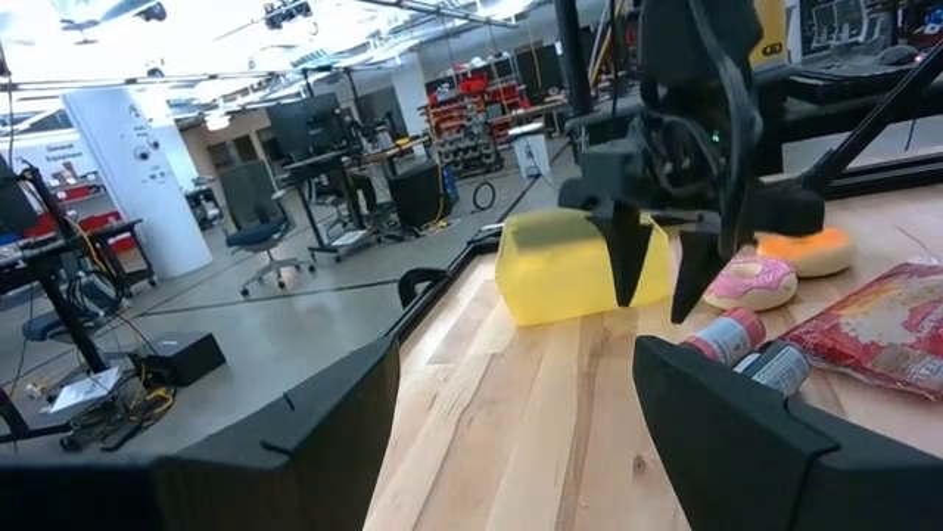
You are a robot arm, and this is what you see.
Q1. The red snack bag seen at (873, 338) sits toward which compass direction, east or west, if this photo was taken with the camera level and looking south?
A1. west

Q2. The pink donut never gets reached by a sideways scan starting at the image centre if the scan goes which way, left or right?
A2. left

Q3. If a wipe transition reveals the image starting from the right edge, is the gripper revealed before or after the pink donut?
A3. after

